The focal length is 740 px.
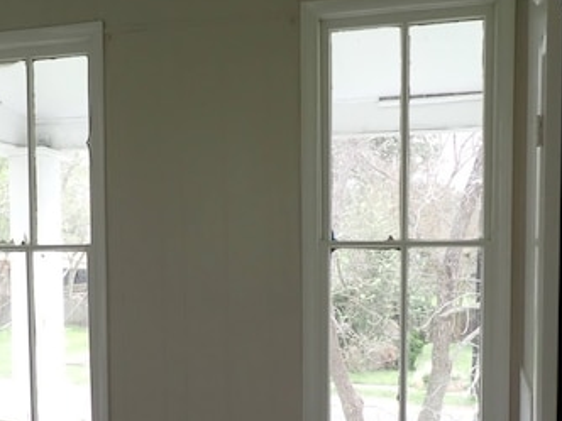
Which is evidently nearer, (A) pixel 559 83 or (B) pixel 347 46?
(A) pixel 559 83

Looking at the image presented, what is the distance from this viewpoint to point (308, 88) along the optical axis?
316 centimetres

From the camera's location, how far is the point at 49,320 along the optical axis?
3386mm

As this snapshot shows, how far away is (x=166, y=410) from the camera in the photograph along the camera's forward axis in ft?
10.6

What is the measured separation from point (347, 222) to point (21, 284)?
158 centimetres

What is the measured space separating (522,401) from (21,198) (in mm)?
2358

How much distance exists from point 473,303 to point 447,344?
0.19 m

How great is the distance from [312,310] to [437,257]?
55 centimetres

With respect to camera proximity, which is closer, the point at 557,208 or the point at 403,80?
the point at 557,208

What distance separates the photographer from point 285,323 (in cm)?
316

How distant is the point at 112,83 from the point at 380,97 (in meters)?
1.17

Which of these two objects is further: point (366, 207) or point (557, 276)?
point (366, 207)

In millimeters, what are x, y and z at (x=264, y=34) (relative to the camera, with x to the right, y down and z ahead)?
(-75, -736, 3212)

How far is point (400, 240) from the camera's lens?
3117 millimetres

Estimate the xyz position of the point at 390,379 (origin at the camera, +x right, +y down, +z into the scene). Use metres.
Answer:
(0.45, 0.71, 3.12)

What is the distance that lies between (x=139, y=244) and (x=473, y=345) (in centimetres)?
148

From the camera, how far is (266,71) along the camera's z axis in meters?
3.20

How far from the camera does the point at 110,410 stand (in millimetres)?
3276

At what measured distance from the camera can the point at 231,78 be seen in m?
3.23

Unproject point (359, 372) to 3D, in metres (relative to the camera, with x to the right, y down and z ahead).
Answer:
(0.33, 0.69, 3.15)

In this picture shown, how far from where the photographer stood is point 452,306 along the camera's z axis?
10.1 feet
